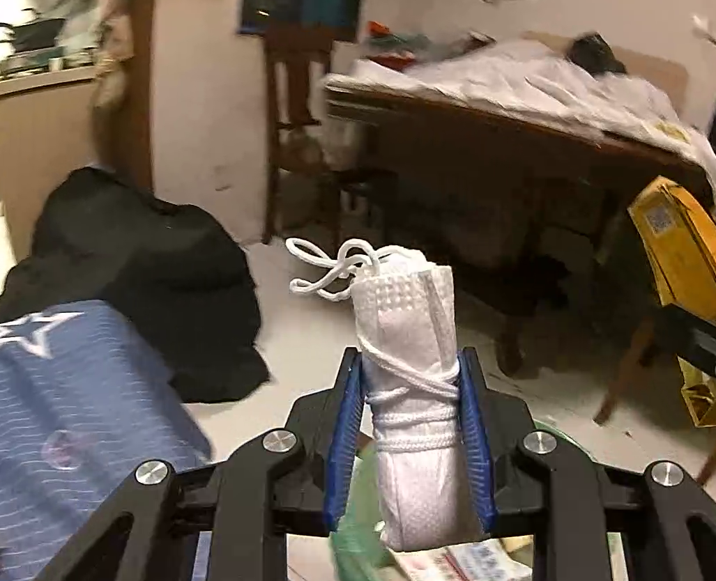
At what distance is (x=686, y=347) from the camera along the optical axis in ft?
0.40

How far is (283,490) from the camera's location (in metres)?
0.07

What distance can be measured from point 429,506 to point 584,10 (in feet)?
6.39

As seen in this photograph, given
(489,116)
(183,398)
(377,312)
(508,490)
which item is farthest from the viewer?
(183,398)

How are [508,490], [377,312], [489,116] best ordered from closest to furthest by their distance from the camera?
1. [508,490]
2. [377,312]
3. [489,116]

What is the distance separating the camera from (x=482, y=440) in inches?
3.19

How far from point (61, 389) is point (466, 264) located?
1195mm

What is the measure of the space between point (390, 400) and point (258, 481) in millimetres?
49

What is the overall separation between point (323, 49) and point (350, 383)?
1854 mm

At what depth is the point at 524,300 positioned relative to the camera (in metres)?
1.19

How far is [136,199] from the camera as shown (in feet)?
4.23

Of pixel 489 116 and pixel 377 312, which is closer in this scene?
pixel 377 312

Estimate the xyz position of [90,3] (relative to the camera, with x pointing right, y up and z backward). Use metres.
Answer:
(-1.368, 1.322, -1.424)

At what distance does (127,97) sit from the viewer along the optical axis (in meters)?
1.22

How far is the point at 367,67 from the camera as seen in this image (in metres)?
1.00

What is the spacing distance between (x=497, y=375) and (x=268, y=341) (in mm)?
683

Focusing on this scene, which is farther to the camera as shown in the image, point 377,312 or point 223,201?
point 223,201

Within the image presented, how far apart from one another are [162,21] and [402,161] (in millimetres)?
960

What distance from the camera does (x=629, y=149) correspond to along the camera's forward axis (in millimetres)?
570

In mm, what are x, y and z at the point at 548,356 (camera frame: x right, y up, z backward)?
(592, -217, -1246)

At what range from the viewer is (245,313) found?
51.31 inches

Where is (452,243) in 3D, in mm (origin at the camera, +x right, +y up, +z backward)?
(305, 152, -1365)

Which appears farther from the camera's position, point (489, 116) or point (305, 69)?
point (305, 69)
